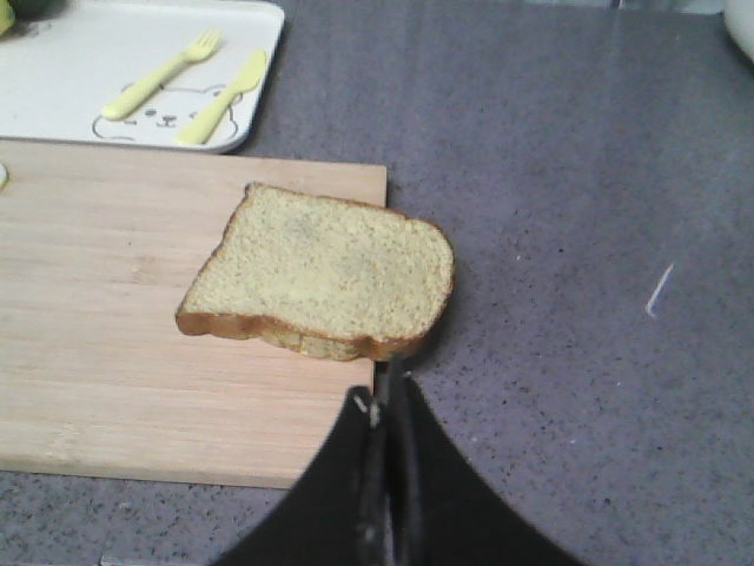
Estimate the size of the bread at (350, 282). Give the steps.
Actual span ≈ 13.8 cm
Opposite edges: (212, 256), (446, 301)
Apparent span = √((446 - 212)² + (301 - 256)²) = 238 px
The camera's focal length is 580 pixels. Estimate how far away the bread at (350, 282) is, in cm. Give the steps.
Depth = focal length · actual span / apparent span = 580 · 13.8 / 238 = 33.6 cm
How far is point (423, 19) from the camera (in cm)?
63.9
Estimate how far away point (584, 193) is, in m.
0.441
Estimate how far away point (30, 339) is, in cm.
31.5
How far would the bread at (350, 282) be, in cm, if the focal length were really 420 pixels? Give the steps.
Depth = focal length · actual span / apparent span = 420 · 13.8 / 238 = 24.4 cm
